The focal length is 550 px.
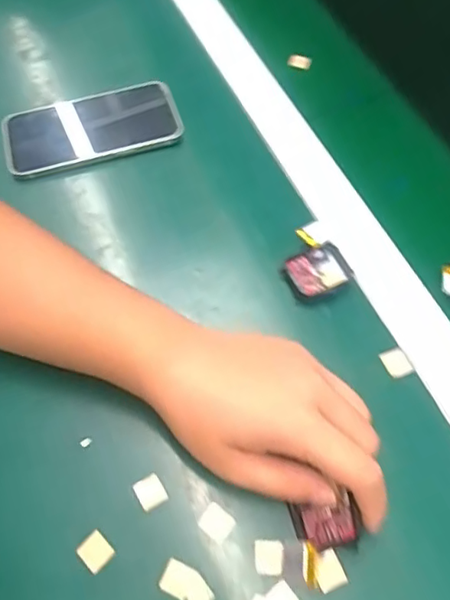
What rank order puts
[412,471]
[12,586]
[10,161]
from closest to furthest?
[12,586]
[412,471]
[10,161]

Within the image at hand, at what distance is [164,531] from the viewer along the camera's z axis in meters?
0.33

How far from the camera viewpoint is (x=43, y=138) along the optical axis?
448 mm

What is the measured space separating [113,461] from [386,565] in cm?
16.7

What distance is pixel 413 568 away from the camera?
326 millimetres

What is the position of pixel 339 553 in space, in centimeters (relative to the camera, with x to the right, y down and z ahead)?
(6.4, 14.2, 32.8)

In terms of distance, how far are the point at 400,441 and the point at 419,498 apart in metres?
0.03

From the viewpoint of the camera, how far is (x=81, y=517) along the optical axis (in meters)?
0.33

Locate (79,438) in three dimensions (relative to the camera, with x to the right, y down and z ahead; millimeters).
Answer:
(-90, 85, 349)

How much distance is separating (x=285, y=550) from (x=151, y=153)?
31.0cm

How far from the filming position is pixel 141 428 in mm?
352

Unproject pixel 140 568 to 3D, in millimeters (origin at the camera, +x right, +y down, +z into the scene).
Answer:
(-47, 148, 320)

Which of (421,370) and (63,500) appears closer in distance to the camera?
(63,500)

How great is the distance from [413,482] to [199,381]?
14.7 cm

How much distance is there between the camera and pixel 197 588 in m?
0.32

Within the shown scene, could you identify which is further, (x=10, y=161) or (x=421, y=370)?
(x=10, y=161)

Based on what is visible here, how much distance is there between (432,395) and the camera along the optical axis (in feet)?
1.20

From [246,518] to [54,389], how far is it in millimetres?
142

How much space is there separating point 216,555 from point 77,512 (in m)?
0.08

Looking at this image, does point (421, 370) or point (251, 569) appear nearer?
point (251, 569)

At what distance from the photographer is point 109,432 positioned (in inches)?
13.82

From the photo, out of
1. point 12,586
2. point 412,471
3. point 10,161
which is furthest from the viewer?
point 10,161

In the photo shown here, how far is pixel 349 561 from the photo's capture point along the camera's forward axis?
1.071 ft
